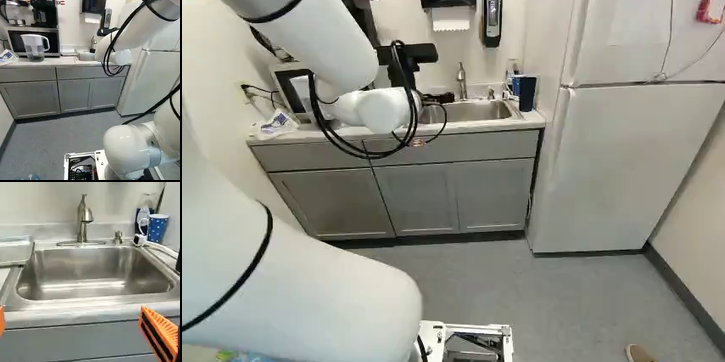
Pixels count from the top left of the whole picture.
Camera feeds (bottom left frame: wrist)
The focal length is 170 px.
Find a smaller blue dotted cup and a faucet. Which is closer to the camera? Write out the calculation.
Smaller blue dotted cup: pixel (157, 228), depth ≈ 81.8 cm
Faucet: pixel (83, 220), depth ≈ 64.0 cm
Comparison: 64.0 < 81.8
Answer: faucet
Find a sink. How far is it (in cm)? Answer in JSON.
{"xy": [92, 273], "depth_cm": 91.3}
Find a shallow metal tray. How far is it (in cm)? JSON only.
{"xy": [3, 253], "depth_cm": 78.9}
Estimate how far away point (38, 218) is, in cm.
92.2
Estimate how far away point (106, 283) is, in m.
0.91
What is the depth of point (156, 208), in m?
0.92
